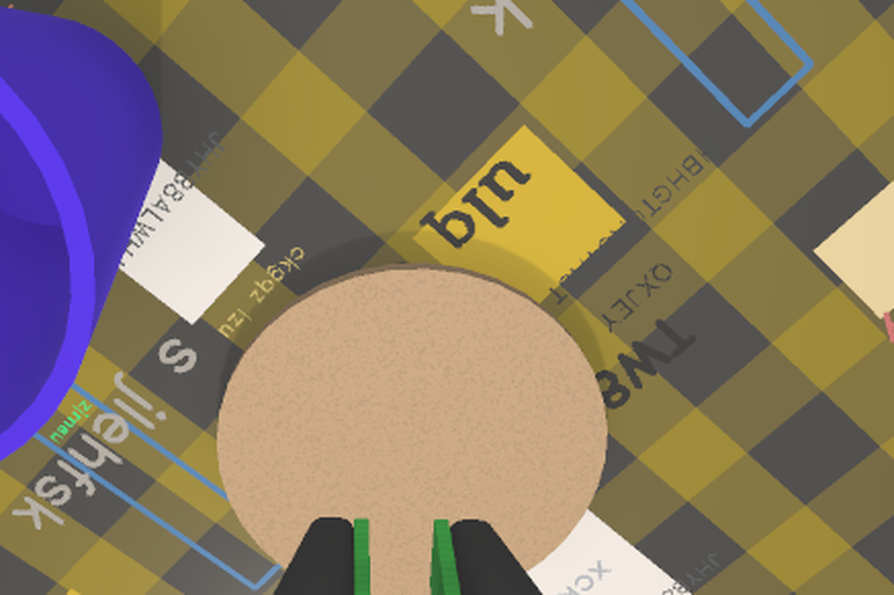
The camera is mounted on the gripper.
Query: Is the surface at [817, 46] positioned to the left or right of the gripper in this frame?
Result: That's right.
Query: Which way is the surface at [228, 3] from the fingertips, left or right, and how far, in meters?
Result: 0.032 meters left.
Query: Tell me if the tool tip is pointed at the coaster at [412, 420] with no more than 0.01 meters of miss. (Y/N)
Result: N
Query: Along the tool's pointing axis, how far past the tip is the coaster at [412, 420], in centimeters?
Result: Approximately 8.2 centimeters.
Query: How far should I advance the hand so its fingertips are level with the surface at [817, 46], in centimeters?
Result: It's 8.7 centimeters.
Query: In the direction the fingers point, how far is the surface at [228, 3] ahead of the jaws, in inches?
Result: Approx. 3.4 inches.
